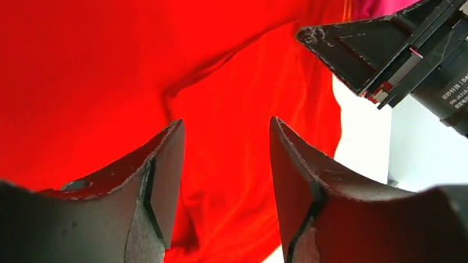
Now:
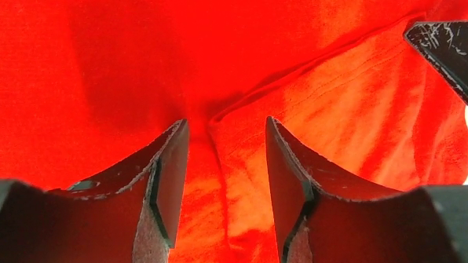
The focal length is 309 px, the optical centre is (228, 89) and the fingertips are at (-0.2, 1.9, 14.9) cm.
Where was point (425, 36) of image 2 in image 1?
[308, 36]
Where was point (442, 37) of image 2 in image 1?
[318, 36]
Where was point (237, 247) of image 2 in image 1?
[191, 203]
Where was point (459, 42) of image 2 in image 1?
[329, 39]
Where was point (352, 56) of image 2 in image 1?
[257, 47]
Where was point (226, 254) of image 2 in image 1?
[182, 211]
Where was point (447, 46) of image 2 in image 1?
[322, 42]
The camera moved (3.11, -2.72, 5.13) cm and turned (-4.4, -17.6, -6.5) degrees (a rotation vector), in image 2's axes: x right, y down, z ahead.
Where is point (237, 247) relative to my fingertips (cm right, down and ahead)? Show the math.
In image 1: (191, 203)
Lens distortion: small
Corrected for the turn = (191, 203) rotated by (4.4, 17.6, 6.5) degrees = (275, 178)
Shift in y = 178 - 247 = -69 px
Pixels from centre = 178 - 89 = 89 px
Depth = (focal length * move down - pixels from centre * move ahead) / shift = (309 * (-2.72) - 89 * 5.13) / (-69) = (-840.48 - 456.57) / (-69) = -1297.05 / (-69) = 18.8 cm
Right of the camera: about 0.5 cm
Down from the camera: about 9.8 cm
From the fingertips = (right, down, depth) - fingertips = (0.5, 9.8, 18.8) - (-0.2, 1.9, 14.9) = (0.7, 7.9, 3.9) cm
Is that point where the fingertips would close? no
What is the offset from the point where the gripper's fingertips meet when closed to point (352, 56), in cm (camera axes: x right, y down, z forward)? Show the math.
In image 1: (257, 47)
Lens distortion: small
Corrected for the turn = (257, 47) rotated by (4.4, 17.6, 6.5) degrees = (367, 27)
Shift in y = 27 - 56 = -29 px
Pixels from centre = 27 - 89 = -62 px
Depth = (focal length * move down - pixels from centre * move ahead) / shift = (309 * (-2.72) - (-62) * 5.13) / (-29) = (-840.48 - (-318.06)) / (-29) = -522.42 / (-29) = 18.0 cm
Right of the camera = (x - centre x) * depth / focal length = (352 - 228) * 18.0 / 309 = 7.2 cm
Down from the camera = (y - centre y) * depth / focal length = (56 - 89) * 18.0 / 309 = -1.9 cm
From the fingertips = (right, down, depth) - fingertips = (7.2, -1.9, 18.0) - (-0.2, 1.9, 14.9) = (7.4, -3.8, 3.1) cm
Is that point where the fingertips would close? no
